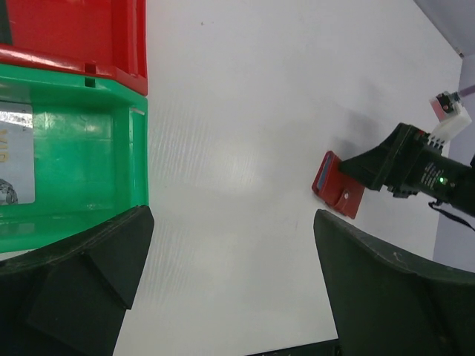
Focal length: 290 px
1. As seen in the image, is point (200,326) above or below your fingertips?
Below
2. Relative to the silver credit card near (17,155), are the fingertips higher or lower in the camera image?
Lower
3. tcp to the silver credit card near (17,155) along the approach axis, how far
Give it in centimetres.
Roughly 8.8 centimeters
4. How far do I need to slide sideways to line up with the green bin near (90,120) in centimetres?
14.1 centimeters to the left
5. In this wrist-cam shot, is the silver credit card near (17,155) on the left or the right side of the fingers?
Left
